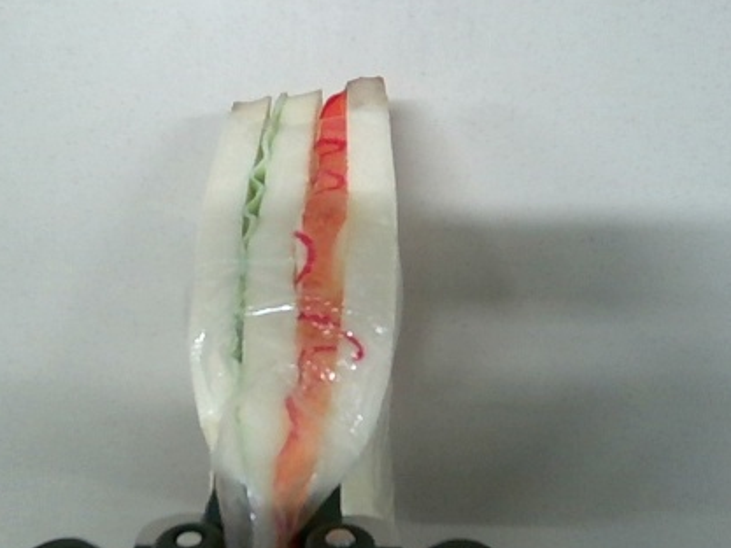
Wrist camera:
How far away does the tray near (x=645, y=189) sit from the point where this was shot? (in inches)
9.0 in.
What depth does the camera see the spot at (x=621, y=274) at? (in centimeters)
23.5 cm.
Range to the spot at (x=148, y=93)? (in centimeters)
22.6 cm.
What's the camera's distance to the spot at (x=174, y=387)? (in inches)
10.0 in.
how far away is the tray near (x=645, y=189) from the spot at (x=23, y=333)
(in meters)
0.229 m.
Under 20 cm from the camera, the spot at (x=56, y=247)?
No.
